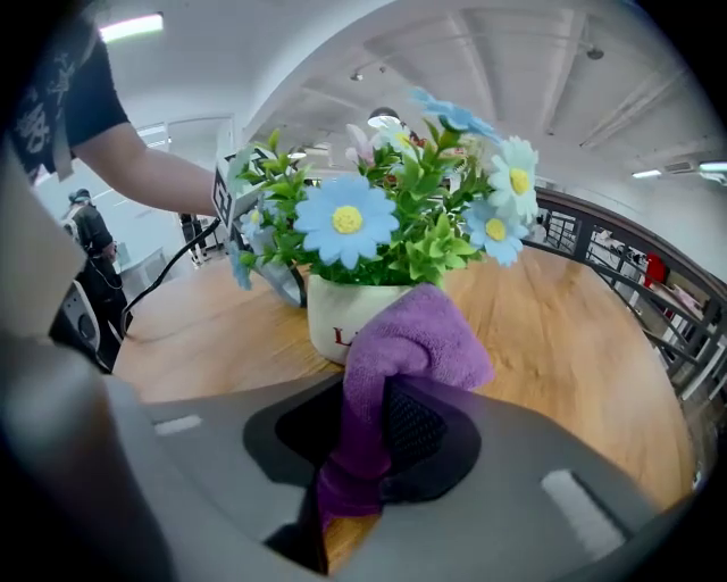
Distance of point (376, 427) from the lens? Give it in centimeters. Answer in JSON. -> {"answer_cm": 9}
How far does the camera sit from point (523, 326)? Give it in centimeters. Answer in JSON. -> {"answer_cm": 17}
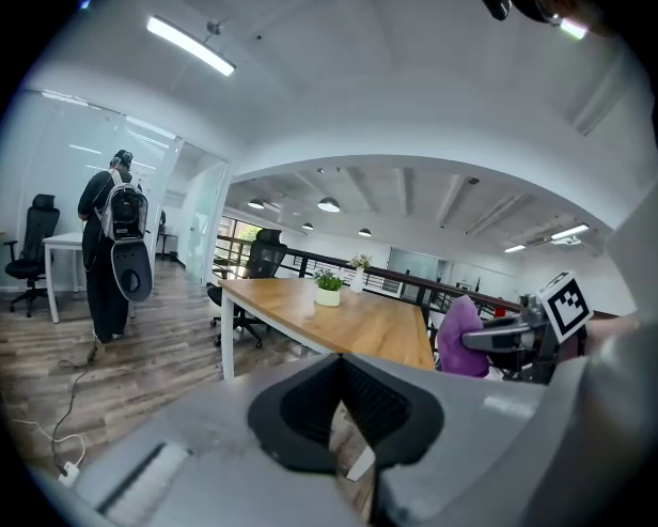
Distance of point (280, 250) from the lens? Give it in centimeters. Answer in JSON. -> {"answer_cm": 167}
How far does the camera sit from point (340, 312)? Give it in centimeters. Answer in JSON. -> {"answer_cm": 72}
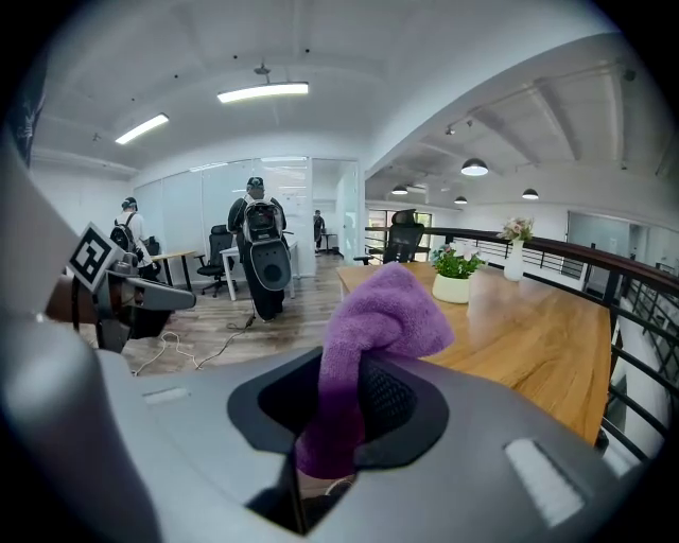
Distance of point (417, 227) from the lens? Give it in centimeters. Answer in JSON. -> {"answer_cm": 137}
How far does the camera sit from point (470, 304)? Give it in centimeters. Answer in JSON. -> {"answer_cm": 41}
